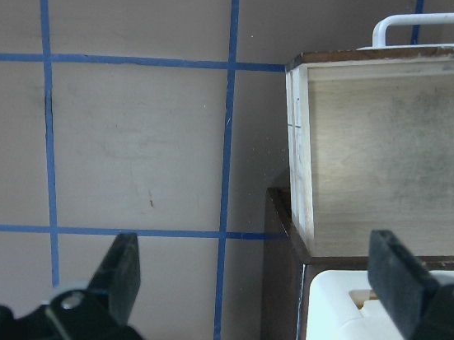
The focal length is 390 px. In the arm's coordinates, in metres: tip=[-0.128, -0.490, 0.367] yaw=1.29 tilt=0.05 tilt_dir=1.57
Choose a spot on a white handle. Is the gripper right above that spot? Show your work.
White handle: pixel (411, 19)
Spot straight below the gripper: (227, 118)
Error right in the picture ≈ 0.173 m
Error up in the picture ≈ 0.111 m
Picture right, in the arm's axes = (cos(yaw), sin(yaw)) = (cos(1.29), sin(1.29)) = (0.277, 0.961)
Picture up, in the arm's axes = (-sin(yaw), cos(yaw)) = (-0.961, 0.277)
Move = error right × picture right + error up × picture up = 0.173 × (0.277, 0.961) + 0.111 × (-0.961, 0.277) = (-0.059, 0.197) m
Target = tip + move = (-0.128, -0.490) + (-0.059, 0.197) = (-0.187, -0.293) m
Distance to move = √((-0.059)² + 0.197²) = 0.206 m
Lined up (within 0.02 m)? 0.206 ≥ 0.02, so no
